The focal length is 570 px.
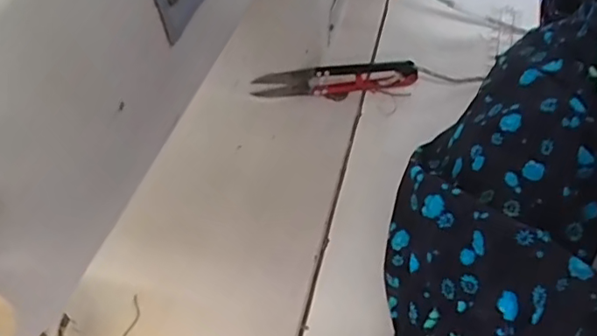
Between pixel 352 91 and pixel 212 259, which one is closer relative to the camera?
pixel 212 259

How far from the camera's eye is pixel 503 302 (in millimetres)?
221

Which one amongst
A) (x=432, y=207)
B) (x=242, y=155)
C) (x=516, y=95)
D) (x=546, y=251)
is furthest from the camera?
(x=242, y=155)

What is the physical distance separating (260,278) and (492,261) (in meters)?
0.13

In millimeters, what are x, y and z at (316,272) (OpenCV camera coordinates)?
(10, 56, 308)

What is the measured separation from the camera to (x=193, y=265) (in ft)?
1.03

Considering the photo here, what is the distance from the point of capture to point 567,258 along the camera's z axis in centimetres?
22.1

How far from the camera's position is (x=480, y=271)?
0.755 feet

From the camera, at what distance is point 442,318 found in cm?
23.0

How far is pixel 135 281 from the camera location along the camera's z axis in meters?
0.30

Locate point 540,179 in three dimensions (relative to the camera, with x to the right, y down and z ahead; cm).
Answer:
(10.8, 0.5, 25.6)

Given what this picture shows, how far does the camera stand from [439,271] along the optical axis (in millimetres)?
239

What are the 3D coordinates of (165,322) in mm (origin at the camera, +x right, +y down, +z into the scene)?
(-67, 78, 291)

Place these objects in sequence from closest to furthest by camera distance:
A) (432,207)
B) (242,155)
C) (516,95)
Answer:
(432,207)
(516,95)
(242,155)

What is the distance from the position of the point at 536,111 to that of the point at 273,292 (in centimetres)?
16.0

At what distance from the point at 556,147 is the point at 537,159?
1.0cm

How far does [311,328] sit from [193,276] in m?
0.07

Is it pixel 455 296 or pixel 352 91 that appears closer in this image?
pixel 455 296

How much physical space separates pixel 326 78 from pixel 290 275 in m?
0.13

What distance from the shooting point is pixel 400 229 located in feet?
0.91

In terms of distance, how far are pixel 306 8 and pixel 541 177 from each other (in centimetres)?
16.1

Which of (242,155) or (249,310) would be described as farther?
(242,155)

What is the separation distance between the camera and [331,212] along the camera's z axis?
0.33 m
